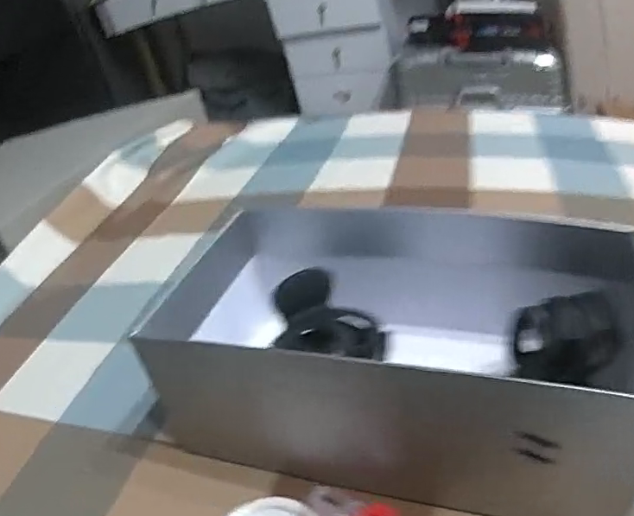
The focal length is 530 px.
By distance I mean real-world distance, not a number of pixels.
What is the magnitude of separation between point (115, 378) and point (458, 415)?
0.192 metres

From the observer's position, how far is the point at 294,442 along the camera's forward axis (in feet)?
0.592

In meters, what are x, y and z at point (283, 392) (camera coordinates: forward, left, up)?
(0.168, 0.010, -0.043)

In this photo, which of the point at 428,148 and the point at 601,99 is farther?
the point at 601,99

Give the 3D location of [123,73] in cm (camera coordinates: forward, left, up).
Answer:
(191.6, 70.0, 75.4)

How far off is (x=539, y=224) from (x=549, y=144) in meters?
0.279

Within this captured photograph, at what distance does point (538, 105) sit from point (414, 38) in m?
0.399

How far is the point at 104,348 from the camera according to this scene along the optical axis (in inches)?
11.42

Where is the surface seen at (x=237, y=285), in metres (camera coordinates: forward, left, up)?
(0.251, 0.038, -0.013)

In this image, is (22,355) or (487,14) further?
(487,14)

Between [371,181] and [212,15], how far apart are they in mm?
1916

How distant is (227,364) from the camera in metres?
0.169

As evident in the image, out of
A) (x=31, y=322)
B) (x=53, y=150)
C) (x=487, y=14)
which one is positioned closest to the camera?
(x=31, y=322)

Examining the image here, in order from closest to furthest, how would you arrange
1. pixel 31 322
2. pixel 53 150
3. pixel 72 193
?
pixel 31 322, pixel 72 193, pixel 53 150

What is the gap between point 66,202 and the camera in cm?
45.4

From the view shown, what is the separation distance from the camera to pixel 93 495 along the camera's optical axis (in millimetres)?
196

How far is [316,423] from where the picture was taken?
17.1 centimetres

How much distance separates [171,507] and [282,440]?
55 mm

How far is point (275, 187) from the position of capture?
0.442 m

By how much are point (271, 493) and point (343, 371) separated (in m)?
0.069

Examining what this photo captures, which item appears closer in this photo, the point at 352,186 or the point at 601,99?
the point at 352,186

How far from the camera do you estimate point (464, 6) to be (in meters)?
1.268

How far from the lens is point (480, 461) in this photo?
0.152 m
